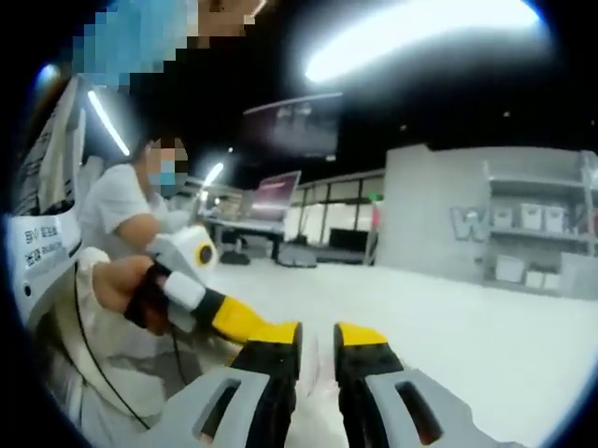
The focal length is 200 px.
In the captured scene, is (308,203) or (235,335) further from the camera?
(308,203)

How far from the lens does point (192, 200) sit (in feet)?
16.27

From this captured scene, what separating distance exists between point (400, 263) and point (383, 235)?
51.1cm

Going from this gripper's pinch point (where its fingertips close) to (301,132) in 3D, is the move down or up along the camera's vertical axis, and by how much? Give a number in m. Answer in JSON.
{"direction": "up", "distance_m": 0.484}

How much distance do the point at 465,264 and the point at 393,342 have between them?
261.3cm

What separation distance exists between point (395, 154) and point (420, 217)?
116.2cm

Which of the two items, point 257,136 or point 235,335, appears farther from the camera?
point 257,136

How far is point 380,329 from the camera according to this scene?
0.26 meters

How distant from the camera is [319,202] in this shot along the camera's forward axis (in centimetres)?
506.3

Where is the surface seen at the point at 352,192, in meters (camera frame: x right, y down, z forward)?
(0.921, -0.888, 4.360)

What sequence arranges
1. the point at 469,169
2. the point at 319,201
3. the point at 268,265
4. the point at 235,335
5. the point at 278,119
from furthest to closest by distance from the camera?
the point at 319,201
the point at 469,169
the point at 278,119
the point at 268,265
the point at 235,335

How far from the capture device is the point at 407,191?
275.7 centimetres

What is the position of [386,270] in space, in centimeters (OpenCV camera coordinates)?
(44.0, 22.6, 110.4)

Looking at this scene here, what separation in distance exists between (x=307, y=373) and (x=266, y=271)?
1.428ft

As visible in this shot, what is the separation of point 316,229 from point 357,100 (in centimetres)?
330.5

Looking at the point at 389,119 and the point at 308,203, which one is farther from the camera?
the point at 308,203

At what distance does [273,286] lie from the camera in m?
0.41

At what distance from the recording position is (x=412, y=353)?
181 millimetres

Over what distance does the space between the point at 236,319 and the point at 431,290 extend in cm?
68.3

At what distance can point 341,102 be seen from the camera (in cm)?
71.2

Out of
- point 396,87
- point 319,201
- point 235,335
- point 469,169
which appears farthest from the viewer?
point 319,201

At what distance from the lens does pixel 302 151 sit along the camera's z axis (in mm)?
764

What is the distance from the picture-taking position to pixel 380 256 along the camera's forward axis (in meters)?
2.89

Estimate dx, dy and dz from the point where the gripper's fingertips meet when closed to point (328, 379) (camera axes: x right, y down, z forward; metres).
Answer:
(0.003, 0.070, 0.007)

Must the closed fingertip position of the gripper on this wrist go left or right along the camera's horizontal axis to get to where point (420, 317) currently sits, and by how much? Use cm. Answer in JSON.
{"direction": "right", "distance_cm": 19.4}

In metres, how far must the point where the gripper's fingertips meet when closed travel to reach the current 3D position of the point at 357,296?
0.33

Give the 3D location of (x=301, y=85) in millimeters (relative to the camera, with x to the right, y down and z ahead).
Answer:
(-131, -1816, 1962)
